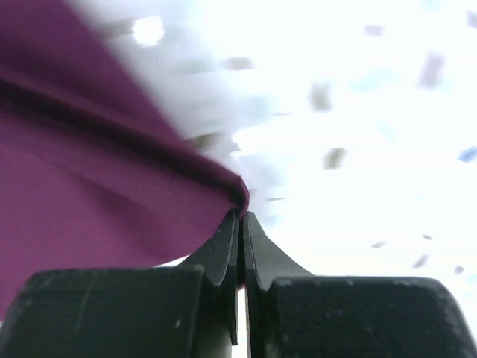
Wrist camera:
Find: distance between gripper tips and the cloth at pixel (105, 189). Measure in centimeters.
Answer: Roughly 8.8 centimeters
